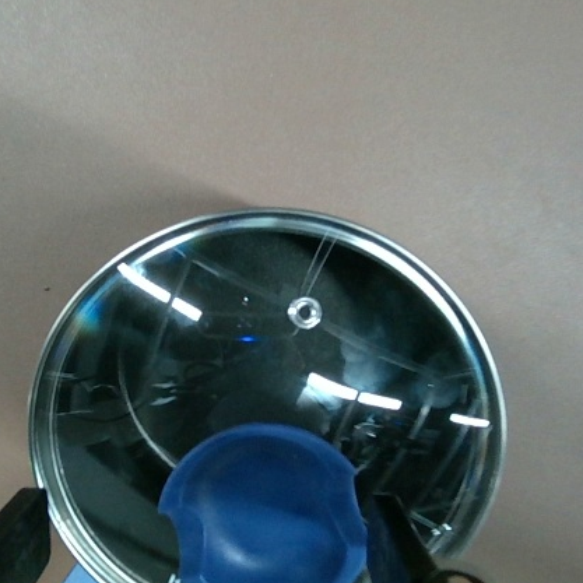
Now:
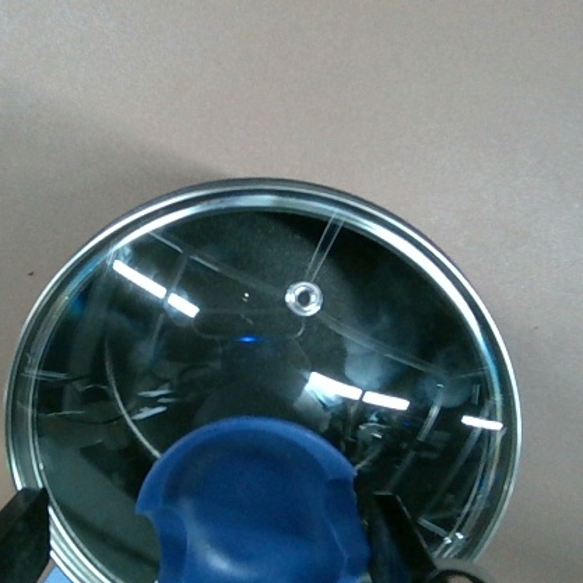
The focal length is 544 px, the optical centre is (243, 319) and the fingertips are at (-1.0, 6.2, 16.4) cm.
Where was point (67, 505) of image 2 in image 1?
[82, 504]
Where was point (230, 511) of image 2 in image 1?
[244, 510]
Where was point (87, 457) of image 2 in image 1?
[95, 454]
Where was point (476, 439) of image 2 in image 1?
[463, 436]
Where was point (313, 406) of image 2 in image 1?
[313, 407]
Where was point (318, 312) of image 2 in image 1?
[318, 324]
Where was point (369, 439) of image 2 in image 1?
[364, 438]
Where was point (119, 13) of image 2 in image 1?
[132, 45]
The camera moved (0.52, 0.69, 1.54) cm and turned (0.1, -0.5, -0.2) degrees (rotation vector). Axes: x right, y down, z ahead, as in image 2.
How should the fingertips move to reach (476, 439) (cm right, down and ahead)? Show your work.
Match in image 1: (463, 436)
Lens distortion: small
Corrected for the turn = (463, 436) rotated by (-0.1, 0.5, 0.2) degrees = (468, 438)
Shift in x = 468 - 476 = -8 px, too small to triangulate
Depth: about 19.7 cm
Right of the camera = (x - centre x) * depth / focal length = (476 - 243) * 19.7 / 544 = 8.4 cm
Down from the camera = (y - centre y) * depth / focal length = (439 - 319) * 19.7 / 544 = 4.3 cm
Offset = (right, down, depth) - fingertips = (8.4, 4.3, 19.7) - (-1.0, 6.2, 16.4) = (9.4, -1.9, 3.3) cm
Between the fingers? no
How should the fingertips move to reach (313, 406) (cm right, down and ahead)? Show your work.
Match in image 1: (313, 407)
Lens distortion: small
Corrected for the turn = (313, 407) rotated by (-0.1, 0.5, 0.2) degrees = (318, 408)
Shift in x = 318 - 313 = 5 px, too small to triangulate
Depth: about 22.8 cm
Right of the camera = (x - centre x) * depth / focal length = (313 - 243) * 22.8 / 544 = 2.9 cm
Down from the camera = (y - centre y) * depth / focal length = (406 - 319) * 22.8 / 544 = 3.6 cm
Offset = (right, down, depth) - fingertips = (2.9, 3.6, 22.8) - (-1.0, 6.2, 16.4) = (3.9, -2.6, 6.4) cm
Between the fingers? no
